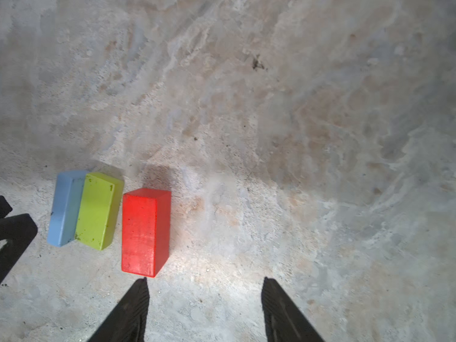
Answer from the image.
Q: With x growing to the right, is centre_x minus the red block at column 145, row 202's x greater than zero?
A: Yes
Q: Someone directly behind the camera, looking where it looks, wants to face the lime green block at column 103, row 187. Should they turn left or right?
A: Left
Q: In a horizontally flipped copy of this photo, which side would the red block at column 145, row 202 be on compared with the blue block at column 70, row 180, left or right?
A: Left
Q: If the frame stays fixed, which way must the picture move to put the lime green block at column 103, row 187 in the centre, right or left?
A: Right
